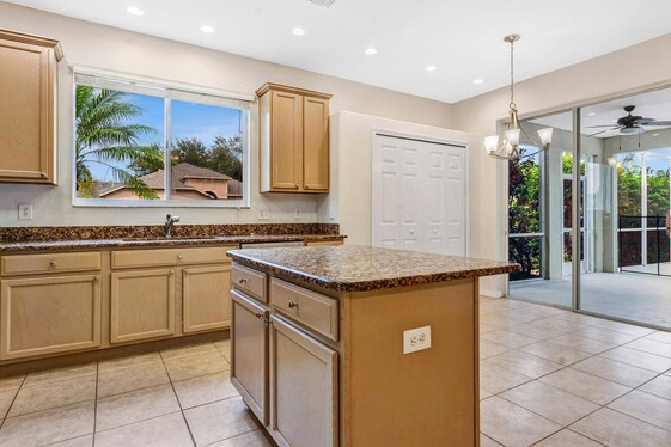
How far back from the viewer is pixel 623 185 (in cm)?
428

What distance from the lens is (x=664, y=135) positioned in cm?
389

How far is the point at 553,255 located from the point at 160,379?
4749 millimetres

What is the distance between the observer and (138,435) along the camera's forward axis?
6.78 ft

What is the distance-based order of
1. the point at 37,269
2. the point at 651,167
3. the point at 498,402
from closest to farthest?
the point at 498,402 < the point at 37,269 < the point at 651,167

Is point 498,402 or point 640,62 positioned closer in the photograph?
point 498,402

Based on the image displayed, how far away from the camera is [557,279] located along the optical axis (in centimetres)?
502

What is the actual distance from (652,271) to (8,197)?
20.7 ft

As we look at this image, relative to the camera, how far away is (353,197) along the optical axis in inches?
173

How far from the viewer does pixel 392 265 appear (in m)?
1.66

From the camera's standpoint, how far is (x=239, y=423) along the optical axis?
7.09ft

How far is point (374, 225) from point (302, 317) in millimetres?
3048

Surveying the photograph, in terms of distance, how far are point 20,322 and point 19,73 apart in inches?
72.8

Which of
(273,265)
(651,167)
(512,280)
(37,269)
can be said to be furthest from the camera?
(512,280)

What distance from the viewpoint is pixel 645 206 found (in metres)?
4.12

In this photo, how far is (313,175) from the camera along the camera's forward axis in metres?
4.41

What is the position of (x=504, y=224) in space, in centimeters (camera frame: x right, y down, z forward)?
(233, 0, 533)

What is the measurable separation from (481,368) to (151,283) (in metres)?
2.66

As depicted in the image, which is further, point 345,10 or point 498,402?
point 345,10

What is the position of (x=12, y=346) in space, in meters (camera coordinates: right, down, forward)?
(-2.26, 0.85, 2.78)

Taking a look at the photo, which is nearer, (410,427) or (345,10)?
(410,427)

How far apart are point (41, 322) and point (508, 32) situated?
4.60 meters

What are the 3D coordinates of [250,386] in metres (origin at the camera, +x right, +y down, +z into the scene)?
(-0.46, 0.88, 2.13)
